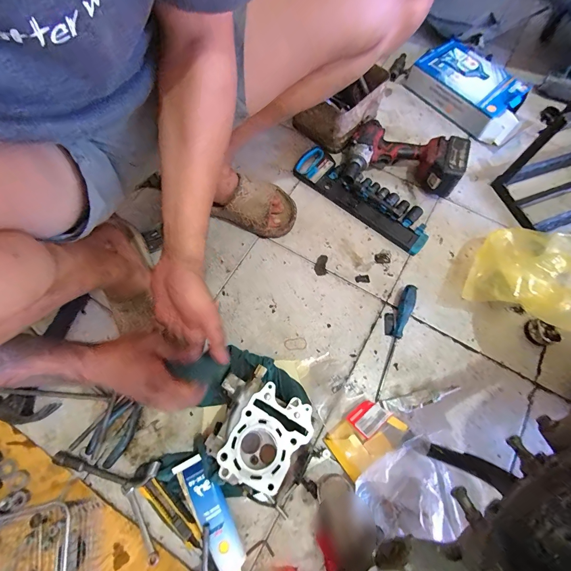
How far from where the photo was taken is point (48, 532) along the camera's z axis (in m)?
0.442

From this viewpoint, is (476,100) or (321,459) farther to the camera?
(476,100)

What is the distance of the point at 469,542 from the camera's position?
27.3 cm

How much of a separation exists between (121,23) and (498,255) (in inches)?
24.68

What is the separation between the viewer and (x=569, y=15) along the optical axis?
0.655 meters

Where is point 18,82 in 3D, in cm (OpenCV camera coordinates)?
(-17.1, -13.1, 18.9)

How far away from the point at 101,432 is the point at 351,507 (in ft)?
1.382

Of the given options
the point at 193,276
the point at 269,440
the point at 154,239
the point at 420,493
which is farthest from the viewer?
the point at 154,239

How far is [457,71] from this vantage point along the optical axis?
713mm

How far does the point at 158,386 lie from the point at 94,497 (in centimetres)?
30.3

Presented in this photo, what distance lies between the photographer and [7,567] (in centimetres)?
43.1

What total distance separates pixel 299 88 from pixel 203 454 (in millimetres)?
558

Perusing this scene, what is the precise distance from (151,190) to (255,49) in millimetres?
389

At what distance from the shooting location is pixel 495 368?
553 mm

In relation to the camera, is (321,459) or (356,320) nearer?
(321,459)

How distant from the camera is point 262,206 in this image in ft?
1.972

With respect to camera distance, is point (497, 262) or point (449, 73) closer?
point (497, 262)

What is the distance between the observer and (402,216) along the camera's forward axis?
0.635 m

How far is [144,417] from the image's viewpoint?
0.508 metres

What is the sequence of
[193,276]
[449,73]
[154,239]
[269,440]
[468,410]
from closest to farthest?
[193,276], [269,440], [468,410], [154,239], [449,73]

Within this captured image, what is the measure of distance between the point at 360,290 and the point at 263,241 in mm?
227

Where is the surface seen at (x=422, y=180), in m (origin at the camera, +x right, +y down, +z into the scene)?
(0.317, -0.243, 0.680)

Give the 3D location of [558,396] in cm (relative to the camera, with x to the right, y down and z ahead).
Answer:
(49.7, 20.2, 53.4)
